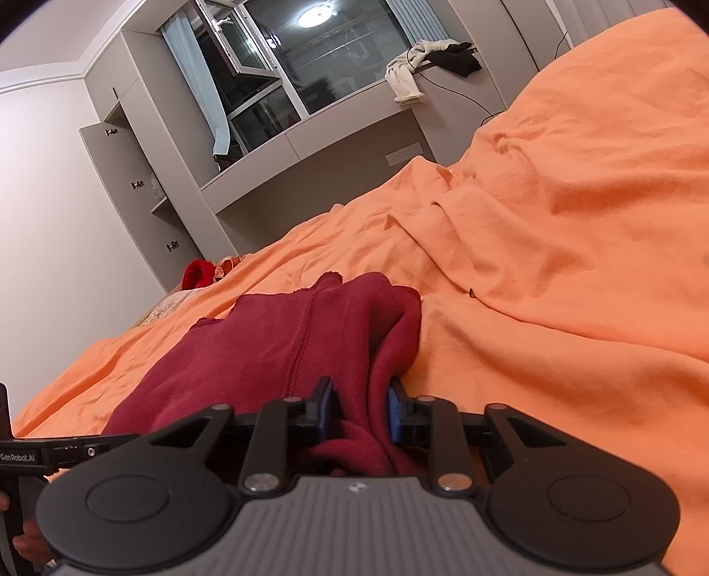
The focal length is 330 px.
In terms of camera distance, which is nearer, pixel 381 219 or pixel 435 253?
pixel 435 253

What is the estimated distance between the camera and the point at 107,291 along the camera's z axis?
159.2 cm

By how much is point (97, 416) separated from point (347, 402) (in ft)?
1.524

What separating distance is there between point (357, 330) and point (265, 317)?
9.8 cm

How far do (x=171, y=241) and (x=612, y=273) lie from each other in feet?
8.348

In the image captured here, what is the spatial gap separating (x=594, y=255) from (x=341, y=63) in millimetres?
2584

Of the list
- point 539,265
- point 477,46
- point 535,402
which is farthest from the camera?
point 477,46

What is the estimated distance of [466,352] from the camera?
164 millimetres

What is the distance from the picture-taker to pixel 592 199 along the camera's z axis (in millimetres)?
182

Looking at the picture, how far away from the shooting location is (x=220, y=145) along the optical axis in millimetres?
1844

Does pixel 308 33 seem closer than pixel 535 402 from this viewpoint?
No

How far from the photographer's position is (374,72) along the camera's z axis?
6.595 feet

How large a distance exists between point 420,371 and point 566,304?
0.092 metres

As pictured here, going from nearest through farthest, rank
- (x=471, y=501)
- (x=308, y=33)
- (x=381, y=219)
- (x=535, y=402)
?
(x=471, y=501)
(x=535, y=402)
(x=381, y=219)
(x=308, y=33)

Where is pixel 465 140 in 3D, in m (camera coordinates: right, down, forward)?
(0.531, -0.838, 1.449)

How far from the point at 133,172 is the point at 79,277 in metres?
0.926

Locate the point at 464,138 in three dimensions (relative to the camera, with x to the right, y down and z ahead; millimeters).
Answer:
(527, -845, 1443)

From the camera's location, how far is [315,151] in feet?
5.341

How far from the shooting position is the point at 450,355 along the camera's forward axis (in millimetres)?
168

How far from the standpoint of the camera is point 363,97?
143.4 centimetres

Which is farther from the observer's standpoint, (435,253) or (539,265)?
(435,253)

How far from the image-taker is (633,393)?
0.286 ft

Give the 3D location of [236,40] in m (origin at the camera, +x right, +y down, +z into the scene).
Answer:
(-0.838, -1.816, 1.572)
